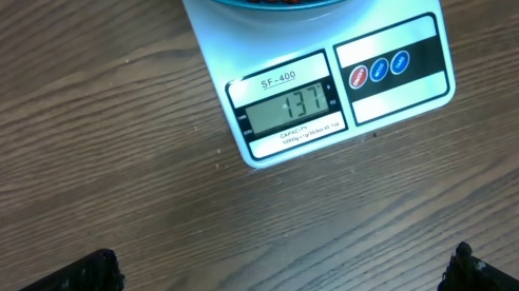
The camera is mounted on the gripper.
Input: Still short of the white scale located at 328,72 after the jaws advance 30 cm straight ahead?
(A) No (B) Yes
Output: A
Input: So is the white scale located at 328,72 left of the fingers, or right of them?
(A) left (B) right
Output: B
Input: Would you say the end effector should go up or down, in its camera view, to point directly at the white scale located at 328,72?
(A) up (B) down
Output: A
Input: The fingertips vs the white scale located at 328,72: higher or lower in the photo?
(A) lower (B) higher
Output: A
